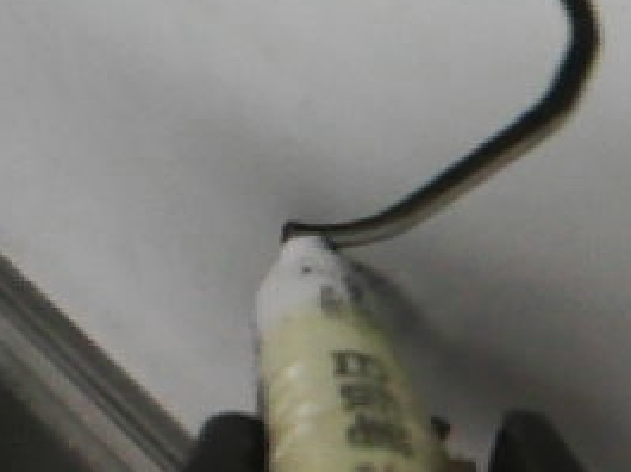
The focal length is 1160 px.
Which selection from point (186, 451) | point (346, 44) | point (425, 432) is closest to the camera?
point (425, 432)

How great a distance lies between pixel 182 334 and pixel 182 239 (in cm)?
1.7

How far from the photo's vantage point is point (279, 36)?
0.547ft

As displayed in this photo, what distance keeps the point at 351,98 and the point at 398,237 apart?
0.068 ft

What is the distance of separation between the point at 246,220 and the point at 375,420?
8.4cm

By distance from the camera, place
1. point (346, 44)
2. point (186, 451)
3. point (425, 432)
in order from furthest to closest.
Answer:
point (186, 451) → point (346, 44) → point (425, 432)

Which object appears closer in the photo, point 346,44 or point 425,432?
point 425,432

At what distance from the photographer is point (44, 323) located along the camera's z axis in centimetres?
20.7

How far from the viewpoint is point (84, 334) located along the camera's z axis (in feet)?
0.670

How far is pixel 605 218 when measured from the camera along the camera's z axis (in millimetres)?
146

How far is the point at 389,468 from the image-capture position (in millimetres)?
95

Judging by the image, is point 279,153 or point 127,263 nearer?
point 279,153

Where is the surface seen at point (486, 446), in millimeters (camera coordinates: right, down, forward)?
(25, 30, 168)

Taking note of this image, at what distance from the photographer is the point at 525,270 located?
155 millimetres

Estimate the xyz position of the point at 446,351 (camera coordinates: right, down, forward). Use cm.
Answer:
(1.9, 1.7, 16.7)

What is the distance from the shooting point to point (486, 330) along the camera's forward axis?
0.162 m

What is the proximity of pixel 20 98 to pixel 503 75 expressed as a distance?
0.091 metres

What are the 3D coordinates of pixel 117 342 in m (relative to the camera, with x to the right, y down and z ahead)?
(-0.033, 0.018, 0.202)

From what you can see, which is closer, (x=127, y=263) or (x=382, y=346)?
(x=382, y=346)

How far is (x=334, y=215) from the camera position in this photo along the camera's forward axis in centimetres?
17.1

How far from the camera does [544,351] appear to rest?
158 mm

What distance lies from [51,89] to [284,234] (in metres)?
0.050
